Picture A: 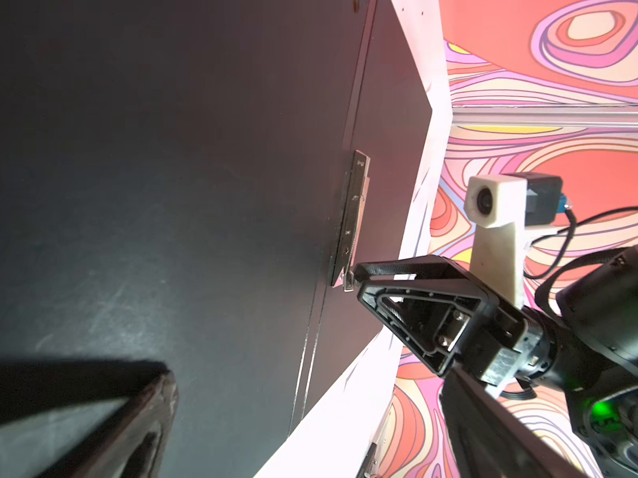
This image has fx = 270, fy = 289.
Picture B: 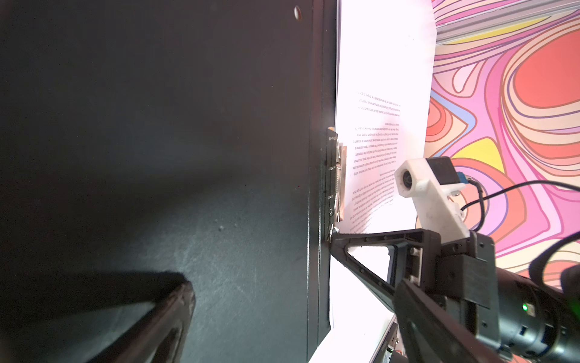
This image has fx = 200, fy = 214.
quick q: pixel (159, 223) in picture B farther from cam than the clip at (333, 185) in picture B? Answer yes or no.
No.
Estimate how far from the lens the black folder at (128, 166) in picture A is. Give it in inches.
I'd estimate 2.8 in.
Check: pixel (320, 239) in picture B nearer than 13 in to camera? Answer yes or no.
Yes.
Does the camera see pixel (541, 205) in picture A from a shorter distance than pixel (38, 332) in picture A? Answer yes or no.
No.
